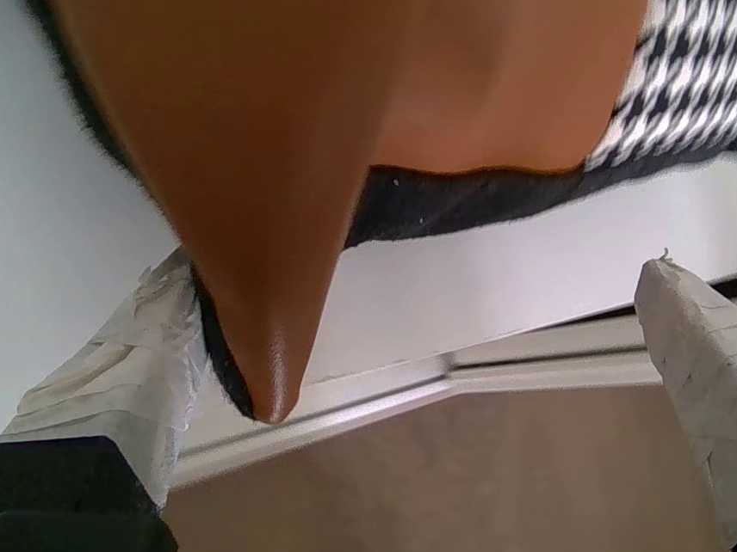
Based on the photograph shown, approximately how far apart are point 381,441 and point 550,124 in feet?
2.436

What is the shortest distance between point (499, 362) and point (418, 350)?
52.7cm

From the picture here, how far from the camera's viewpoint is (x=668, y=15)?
0.695 feet

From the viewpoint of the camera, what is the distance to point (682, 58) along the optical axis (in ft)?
0.740

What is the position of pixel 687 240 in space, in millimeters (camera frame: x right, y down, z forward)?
(262, -29, 449)

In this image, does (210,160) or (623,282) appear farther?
(623,282)

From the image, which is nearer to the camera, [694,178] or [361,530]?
[694,178]

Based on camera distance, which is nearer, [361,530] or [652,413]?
[361,530]

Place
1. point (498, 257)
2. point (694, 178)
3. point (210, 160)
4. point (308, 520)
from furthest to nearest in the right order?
point (308, 520) → point (694, 178) → point (498, 257) → point (210, 160)

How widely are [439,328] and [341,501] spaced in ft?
1.977

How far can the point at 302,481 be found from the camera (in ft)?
2.480

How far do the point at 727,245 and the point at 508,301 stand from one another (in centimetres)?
33.7

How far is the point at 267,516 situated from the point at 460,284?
56.2cm

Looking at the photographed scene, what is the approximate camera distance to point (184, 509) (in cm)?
66.8

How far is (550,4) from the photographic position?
0.492 feet

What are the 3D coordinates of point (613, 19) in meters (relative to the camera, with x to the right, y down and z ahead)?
(0.077, -0.080, 0.173)

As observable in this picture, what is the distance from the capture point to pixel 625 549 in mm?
1200

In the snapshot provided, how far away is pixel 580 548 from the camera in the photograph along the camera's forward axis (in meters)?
1.110

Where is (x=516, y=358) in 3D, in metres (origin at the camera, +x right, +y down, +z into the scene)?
(0.193, 0.108, 0.722)

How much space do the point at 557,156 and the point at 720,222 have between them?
0.400 m

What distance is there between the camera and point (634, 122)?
22.6 cm

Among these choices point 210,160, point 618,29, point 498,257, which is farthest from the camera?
point 498,257

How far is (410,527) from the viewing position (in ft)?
2.809
